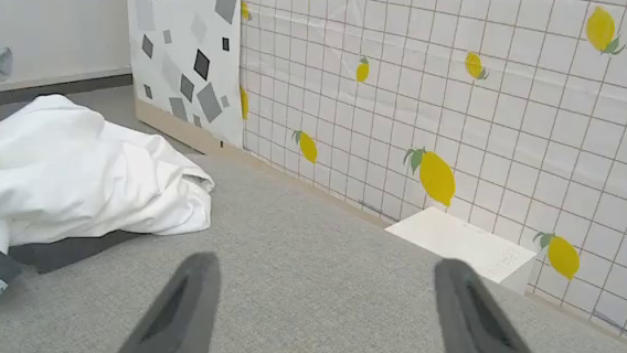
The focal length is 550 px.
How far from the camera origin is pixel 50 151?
39.9cm

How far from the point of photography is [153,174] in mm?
437

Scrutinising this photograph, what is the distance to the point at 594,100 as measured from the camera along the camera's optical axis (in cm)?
80.8

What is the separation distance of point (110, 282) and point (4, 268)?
73 mm

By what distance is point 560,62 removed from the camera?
831mm

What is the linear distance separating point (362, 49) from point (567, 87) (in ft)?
1.298

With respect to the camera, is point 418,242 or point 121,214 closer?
point 121,214

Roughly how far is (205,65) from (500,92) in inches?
31.80

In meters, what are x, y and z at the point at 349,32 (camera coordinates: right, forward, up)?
(0.070, 1.097, 0.280)

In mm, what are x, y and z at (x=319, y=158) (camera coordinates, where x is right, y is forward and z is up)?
(14, 1244, 40)

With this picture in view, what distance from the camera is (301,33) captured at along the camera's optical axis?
1190 mm

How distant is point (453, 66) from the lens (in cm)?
95.9

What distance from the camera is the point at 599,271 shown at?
855mm

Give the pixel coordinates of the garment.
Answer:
[30,184]

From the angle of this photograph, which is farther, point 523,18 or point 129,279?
point 523,18

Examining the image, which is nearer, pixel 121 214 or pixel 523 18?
pixel 121 214

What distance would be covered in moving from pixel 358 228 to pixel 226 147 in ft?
3.374

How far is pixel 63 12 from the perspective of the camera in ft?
6.256
